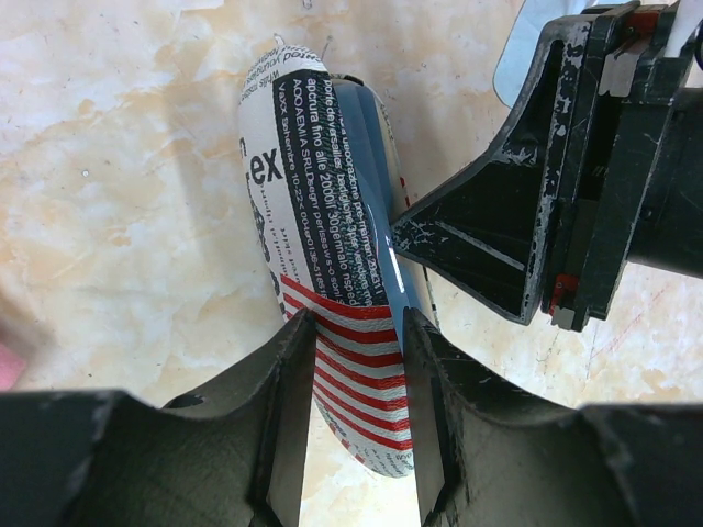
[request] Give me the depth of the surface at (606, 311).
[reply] 13.7 cm
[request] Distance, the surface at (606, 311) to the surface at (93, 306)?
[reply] 19.0 cm
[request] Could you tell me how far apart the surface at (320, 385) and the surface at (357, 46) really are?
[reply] 16.3 cm
